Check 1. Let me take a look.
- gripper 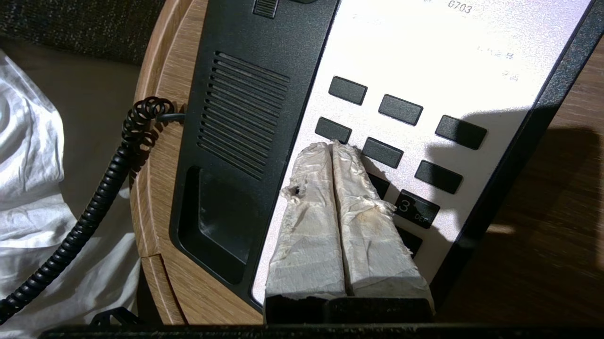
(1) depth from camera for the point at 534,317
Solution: Roughly 0.130m from the viewpoint.
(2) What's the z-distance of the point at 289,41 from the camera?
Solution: Depth: 0.125m.
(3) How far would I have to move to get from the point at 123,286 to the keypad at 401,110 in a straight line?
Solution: About 0.713m apart.
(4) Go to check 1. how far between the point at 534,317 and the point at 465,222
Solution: About 0.066m, straight-line.
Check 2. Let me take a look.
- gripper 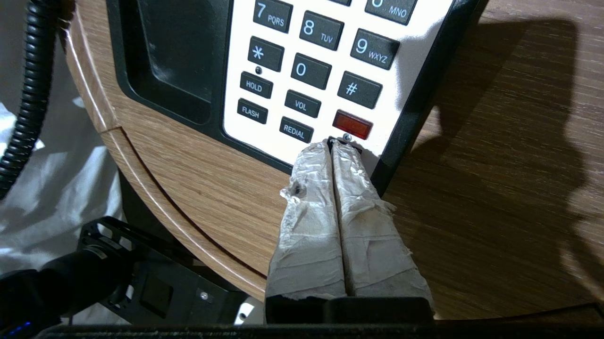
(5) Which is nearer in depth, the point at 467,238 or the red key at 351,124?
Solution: I'd say the red key at 351,124.
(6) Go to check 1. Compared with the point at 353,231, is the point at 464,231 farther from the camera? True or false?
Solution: True.
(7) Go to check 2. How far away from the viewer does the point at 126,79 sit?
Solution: 0.148m.
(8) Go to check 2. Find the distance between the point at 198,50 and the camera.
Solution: Depth: 0.135m.
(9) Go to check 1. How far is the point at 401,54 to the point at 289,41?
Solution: 0.046m
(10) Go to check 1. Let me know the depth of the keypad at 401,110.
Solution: 0.110m from the camera.
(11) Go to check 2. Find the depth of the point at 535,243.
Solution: The depth is 0.135m.
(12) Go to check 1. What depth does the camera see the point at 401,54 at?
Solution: Depth: 0.107m.
